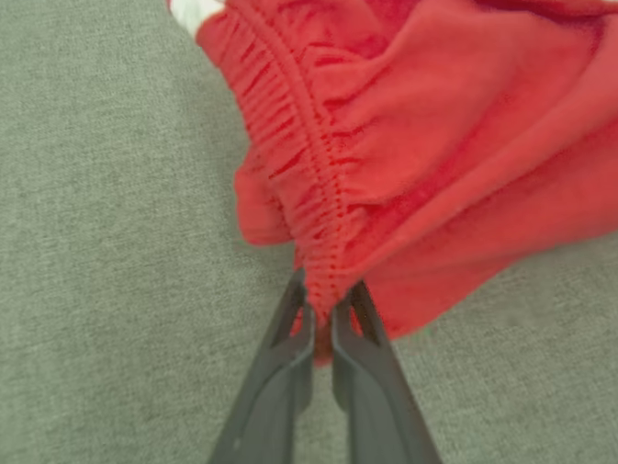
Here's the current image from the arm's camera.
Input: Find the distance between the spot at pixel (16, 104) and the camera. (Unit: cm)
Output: 15.8 centimetres
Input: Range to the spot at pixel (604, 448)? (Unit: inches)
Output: 4.9 inches
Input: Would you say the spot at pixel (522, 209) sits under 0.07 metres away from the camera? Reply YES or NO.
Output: NO
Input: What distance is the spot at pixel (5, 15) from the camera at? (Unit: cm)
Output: 18.1 centimetres
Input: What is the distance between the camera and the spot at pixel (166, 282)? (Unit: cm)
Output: 13.1 centimetres
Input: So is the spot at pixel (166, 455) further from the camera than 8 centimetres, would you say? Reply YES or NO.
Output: YES
